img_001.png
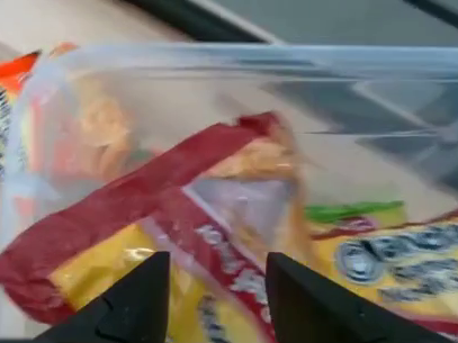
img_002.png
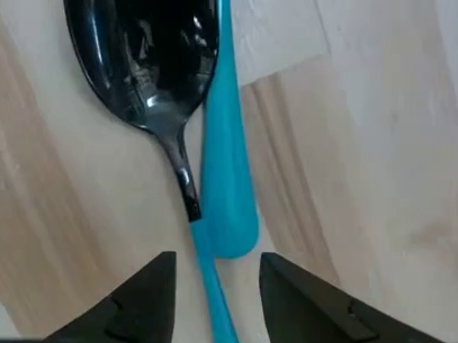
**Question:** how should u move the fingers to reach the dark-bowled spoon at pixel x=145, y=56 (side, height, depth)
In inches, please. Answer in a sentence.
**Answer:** Reaching the dark-bowled spoon at pixel x=145, y=56 means the fingers travel 0.9 inches to the left, 2.3 inches up and 0.8 inches forward.

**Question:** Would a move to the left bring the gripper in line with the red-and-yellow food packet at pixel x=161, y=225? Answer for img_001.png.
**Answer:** yep

